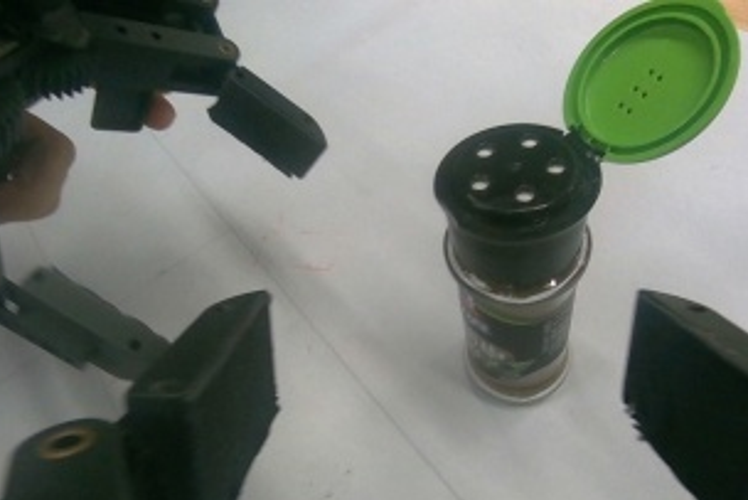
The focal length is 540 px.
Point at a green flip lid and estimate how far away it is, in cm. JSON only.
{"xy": [650, 80], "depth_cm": 13.1}
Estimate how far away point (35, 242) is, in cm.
31.2
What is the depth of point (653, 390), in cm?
9.5
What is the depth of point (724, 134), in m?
0.261
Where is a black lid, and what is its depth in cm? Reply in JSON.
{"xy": [517, 178], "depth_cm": 12.9}
